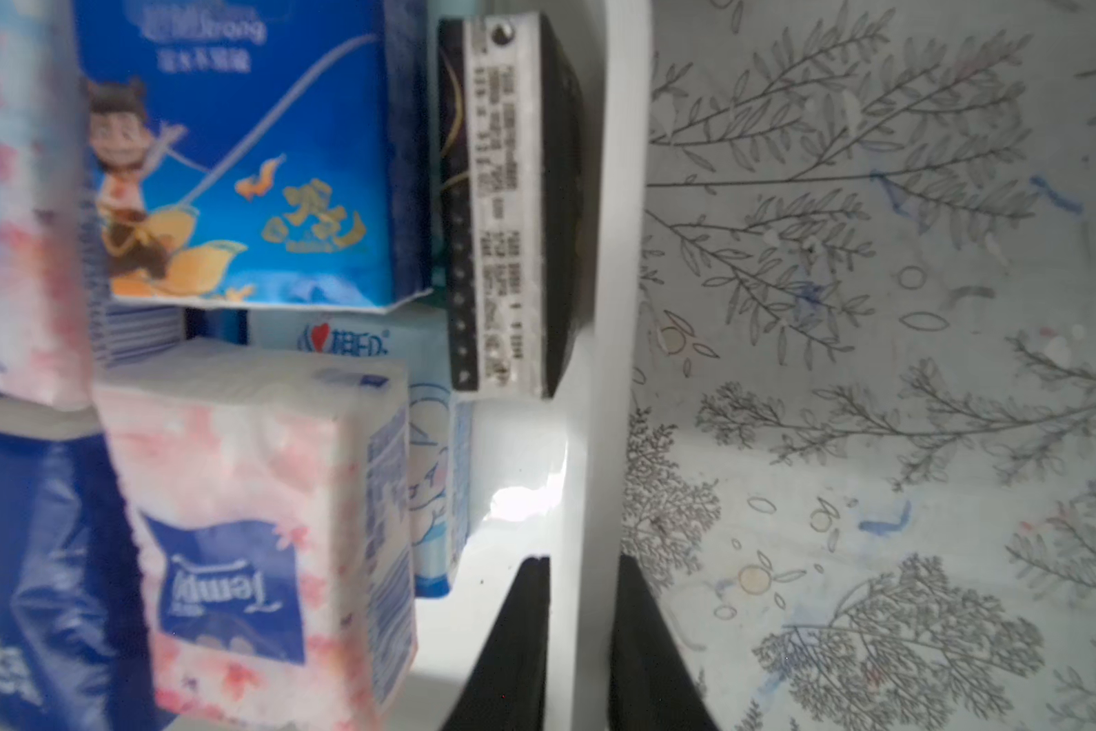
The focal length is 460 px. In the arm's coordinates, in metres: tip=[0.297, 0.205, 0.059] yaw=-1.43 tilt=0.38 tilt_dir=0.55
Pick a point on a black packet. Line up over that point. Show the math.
Black packet: pixel (515, 204)
Spot straight below the gripper: (578, 582)
Error right in the image ≈ -0.011 m
Error up in the image ≈ 0.070 m
Image right, in the arm's axes = (cos(yaw), sin(yaw)) = (cos(-1.43), sin(-1.43)) = (0.140, -0.990)
Image up, in the arm's axes = (-sin(yaw), cos(yaw)) = (0.990, 0.140)
Move = error right × image right + error up × image up = -0.011 × (0.140, -0.990) + 0.070 × (0.990, 0.140) = (0.068, 0.021) m
Goal = tip + move = (0.297, 0.205) + (0.068, 0.021) = (0.365, 0.226) m
Distance to move = √(0.068² + 0.021²) = 0.071 m
Lined up to begin with (within 0.02 m)? 0.071 ≥ 0.02, so no
